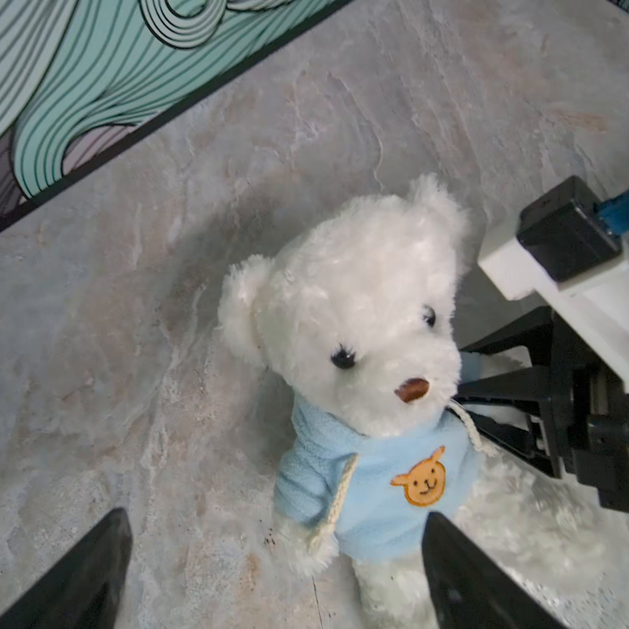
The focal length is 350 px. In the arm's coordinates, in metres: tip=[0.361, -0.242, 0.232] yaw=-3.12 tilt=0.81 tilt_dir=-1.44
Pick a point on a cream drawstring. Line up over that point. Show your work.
Cream drawstring: pixel (325, 527)
Where the gripper would land: (296, 486)
Gap right in the picture ≈ 0.018 m
Gap up in the picture ≈ -0.021 m
Picture right, in the arm's axes = (cos(yaw), sin(yaw)) = (cos(-3.12), sin(-3.12)) = (-1.000, -0.022)
Picture up, in the arm's axes = (-sin(yaw), cos(yaw)) = (0.022, -1.000)
Move = gap right * picture right + gap up * picture up = 0.018 * (-1.000, -0.022) + (-0.021) * (0.022, -1.000) = (-0.018, 0.021) m
Goal = tip + move = (0.361, -0.242) + (-0.018, 0.021) = (0.343, -0.221) m
Length of the move = sqrt((-0.018)^2 + 0.021^2) = 0.028 m
Lined up already (within 0.02 m)? 0.028 >= 0.02, so no
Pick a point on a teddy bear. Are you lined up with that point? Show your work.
Teddy bear: pixel (336, 313)
Where the gripper would land: (296, 486)
Gap right in the picture ≈ 0.027 m
Gap up in the picture ≈ 0.083 m
Picture right, in the arm's axes = (cos(yaw), sin(yaw)) = (cos(-3.12), sin(-3.12)) = (-1.000, -0.022)
Picture up, in the arm's axes = (-sin(yaw), cos(yaw)) = (0.022, -1.000)
Move = gap right * picture right + gap up * picture up = 0.027 * (-1.000, -0.022) + 0.083 * (0.022, -1.000) = (-0.025, -0.084) m
Goal = tip + move = (0.361, -0.242) + (-0.025, -0.084) = (0.336, -0.326) m
Length of the move = sqrt((-0.025)^2 + (-0.084)^2) = 0.088 m
Lined up (within 0.02 m)? 0.088 >= 0.02, so no
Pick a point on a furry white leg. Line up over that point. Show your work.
Furry white leg: pixel (392, 582)
Where the gripper would land: (296, 486)
Gap right in the picture ≈ 0.063 m
Gap up in the picture ≈ -0.062 m
Picture right, in the arm's axes = (cos(yaw), sin(yaw)) = (cos(-3.12), sin(-3.12)) = (-1.000, -0.022)
Picture up, in the arm's axes = (-sin(yaw), cos(yaw)) = (0.022, -1.000)
Move = gap right * picture right + gap up * picture up = 0.063 * (-1.000, -0.022) + (-0.062) * (0.022, -1.000) = (-0.064, 0.061) m
Goal = tip + move = (0.361, -0.242) + (-0.064, 0.061) = (0.297, -0.181) m
Length of the move = sqrt((-0.064)^2 + 0.061^2) = 0.088 m
Lined up already (within 0.02 m)? 0.088 >= 0.02, so no
